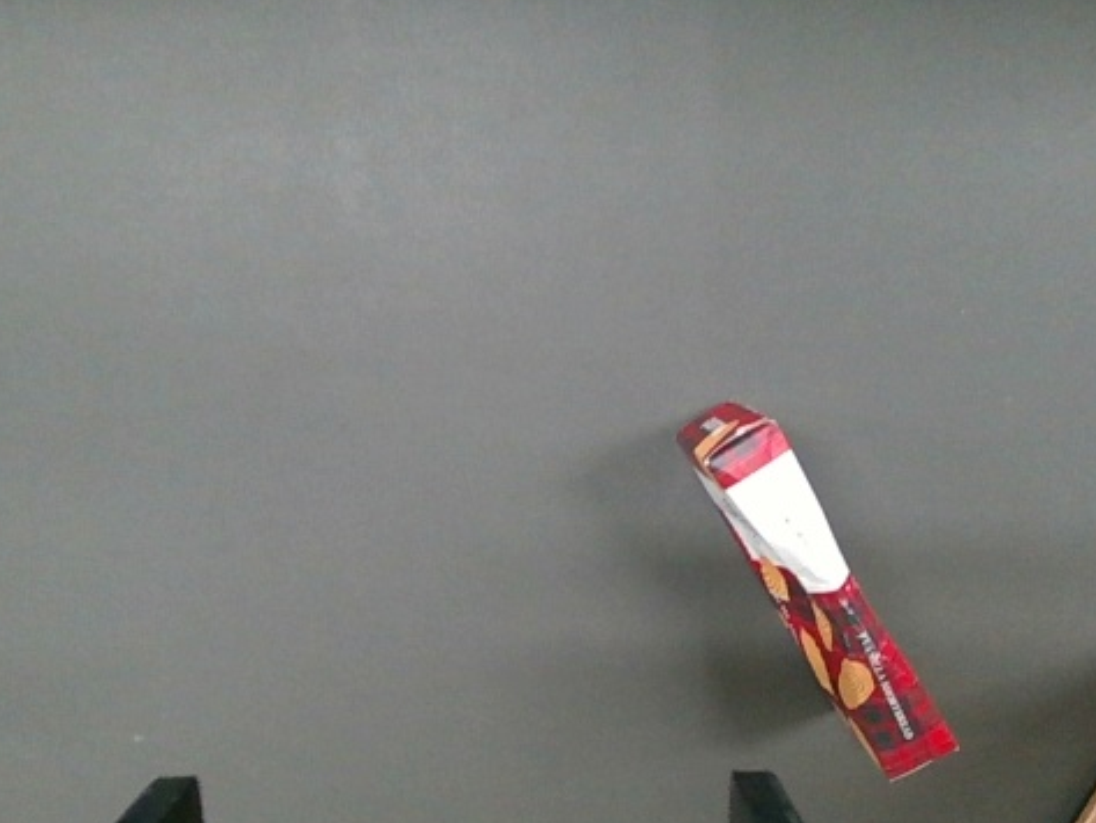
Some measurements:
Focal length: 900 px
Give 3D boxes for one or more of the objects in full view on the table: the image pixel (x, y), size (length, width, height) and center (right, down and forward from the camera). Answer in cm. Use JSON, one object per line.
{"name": "red snack box", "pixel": [740, 455], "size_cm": [21.7, 4.6, 11.1], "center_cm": [14.7, 9.4, 51.3]}

